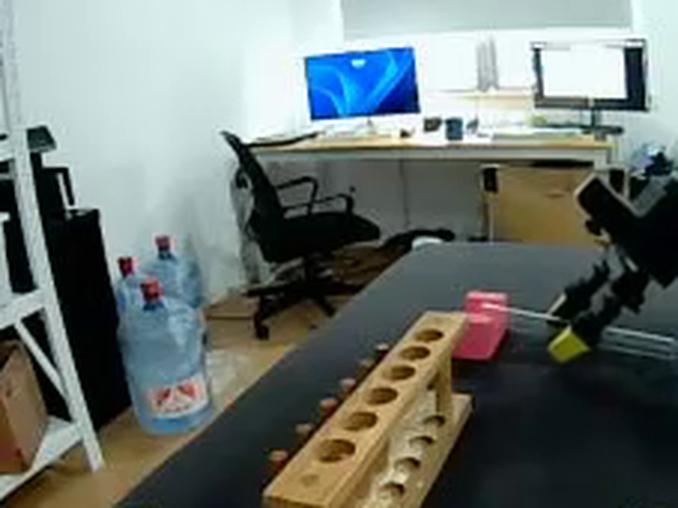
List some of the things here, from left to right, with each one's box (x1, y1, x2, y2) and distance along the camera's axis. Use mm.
- blue water bottle: [119, 278, 212, 433], 1822 mm
- black office chair: [224, 131, 382, 338], 2458 mm
- wooden desk: [251, 131, 615, 167], 2816 mm
- computer monitor: [305, 48, 421, 123], 2979 mm
- pink box: [454, 293, 508, 362], 633 mm
- computer monitor: [532, 39, 648, 111], 2658 mm

